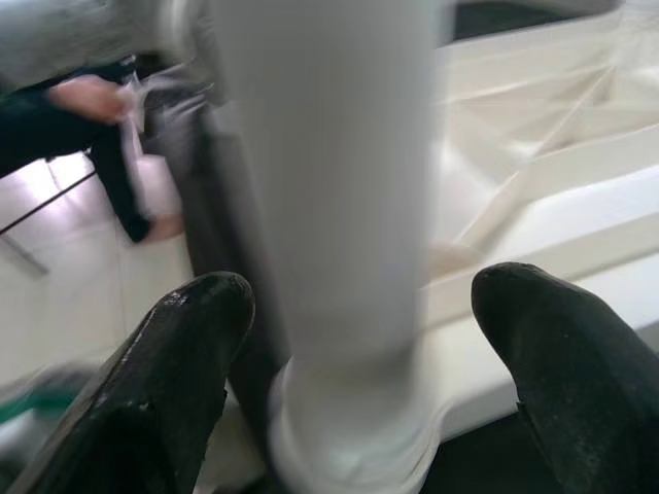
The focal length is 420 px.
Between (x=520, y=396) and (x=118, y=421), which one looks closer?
(x=118, y=421)

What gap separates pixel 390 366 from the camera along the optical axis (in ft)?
0.343

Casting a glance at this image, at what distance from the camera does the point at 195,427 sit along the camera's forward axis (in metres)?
0.070

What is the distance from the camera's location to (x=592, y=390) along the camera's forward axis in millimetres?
63

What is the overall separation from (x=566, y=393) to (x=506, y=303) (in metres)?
0.024

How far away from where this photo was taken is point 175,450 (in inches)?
2.51

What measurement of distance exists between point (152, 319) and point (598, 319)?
75mm

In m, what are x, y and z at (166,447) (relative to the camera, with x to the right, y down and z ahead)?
(-0.024, 0.030, 0.062)

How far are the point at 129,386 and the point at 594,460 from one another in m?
0.069

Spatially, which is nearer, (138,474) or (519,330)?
(138,474)

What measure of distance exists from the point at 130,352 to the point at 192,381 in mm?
11

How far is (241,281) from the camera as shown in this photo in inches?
3.69

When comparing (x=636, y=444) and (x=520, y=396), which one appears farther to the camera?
(x=520, y=396)

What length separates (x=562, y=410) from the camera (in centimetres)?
6.9

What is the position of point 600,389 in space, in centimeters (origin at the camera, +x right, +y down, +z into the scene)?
(4.0, 2.2, 6.2)

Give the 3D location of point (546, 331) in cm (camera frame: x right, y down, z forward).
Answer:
(3.8, 1.6, 7.4)

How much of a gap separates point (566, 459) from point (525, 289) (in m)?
0.031

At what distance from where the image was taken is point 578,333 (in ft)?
0.222

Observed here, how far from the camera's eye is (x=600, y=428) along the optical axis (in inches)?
2.41

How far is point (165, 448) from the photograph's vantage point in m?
0.061
